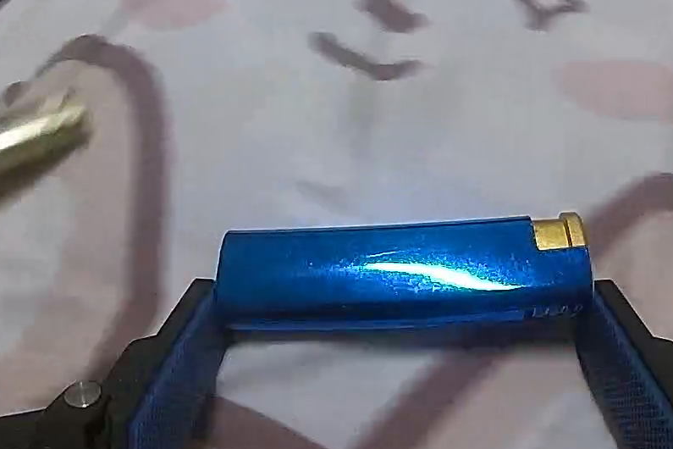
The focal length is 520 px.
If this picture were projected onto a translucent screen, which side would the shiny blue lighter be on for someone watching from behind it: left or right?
left
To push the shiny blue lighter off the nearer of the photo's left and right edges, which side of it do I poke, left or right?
left
